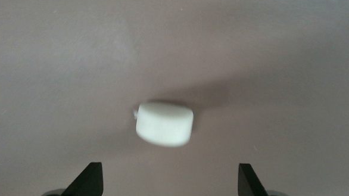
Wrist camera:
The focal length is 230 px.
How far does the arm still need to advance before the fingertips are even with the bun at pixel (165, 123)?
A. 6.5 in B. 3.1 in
B. 3.1 in
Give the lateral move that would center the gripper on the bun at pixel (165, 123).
left: 0.4 in
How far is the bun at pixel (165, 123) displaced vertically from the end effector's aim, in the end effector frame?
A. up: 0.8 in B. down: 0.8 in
A. up: 0.8 in
